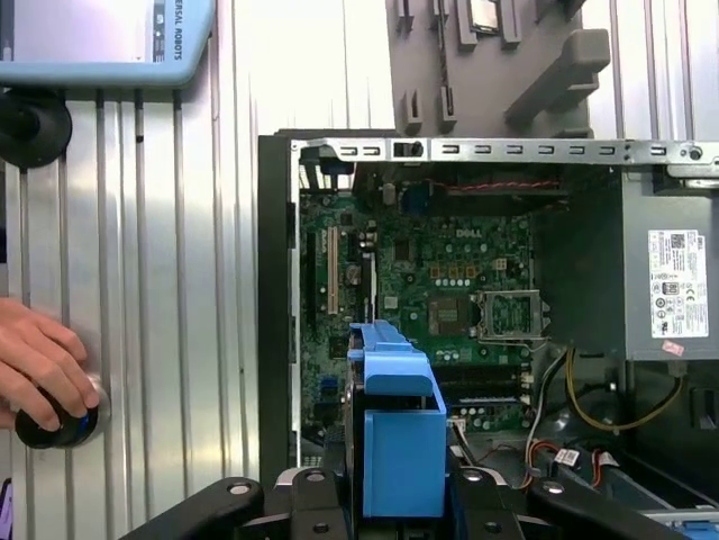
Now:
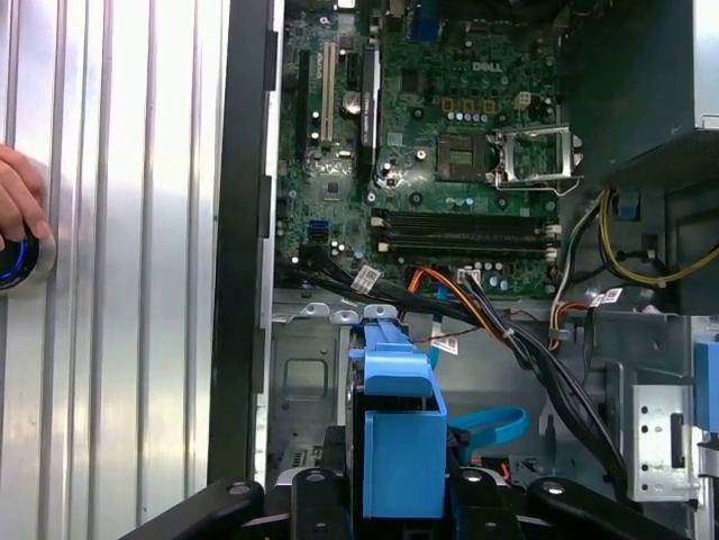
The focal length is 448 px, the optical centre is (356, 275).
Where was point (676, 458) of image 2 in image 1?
out of view
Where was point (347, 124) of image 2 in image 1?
[350, 292]
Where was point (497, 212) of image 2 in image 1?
[479, 360]
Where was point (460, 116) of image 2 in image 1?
[446, 282]
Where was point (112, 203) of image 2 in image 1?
[154, 362]
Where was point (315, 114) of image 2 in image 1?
[322, 284]
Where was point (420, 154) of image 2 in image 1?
[413, 316]
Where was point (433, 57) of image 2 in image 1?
[421, 228]
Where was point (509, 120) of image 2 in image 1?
[488, 280]
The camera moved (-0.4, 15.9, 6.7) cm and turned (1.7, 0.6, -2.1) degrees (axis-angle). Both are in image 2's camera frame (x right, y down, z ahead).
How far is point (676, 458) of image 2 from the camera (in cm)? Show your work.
Match in image 1: out of view, so can't triangulate
Estimated depth ≈ 23.4 cm
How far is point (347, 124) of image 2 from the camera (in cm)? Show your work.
Match in image 1: (350, 292)
Lens distortion: small
Without the rotation = (350, 292) rotated by (-1.7, -0.6, 2.1) degrees = (344, 305)
Parallax in y = 305 - 124 = 181 px
Pixels from centre = 305 - 275 = 30 px
Depth = (focal length × move down - pixels from centre × move ahead) / parallax = (448 × 15.9 - 30 × 6.7) / 181 = (7123.2 - 201) / 181 = 6922.2 / 181 = 38.2 cm
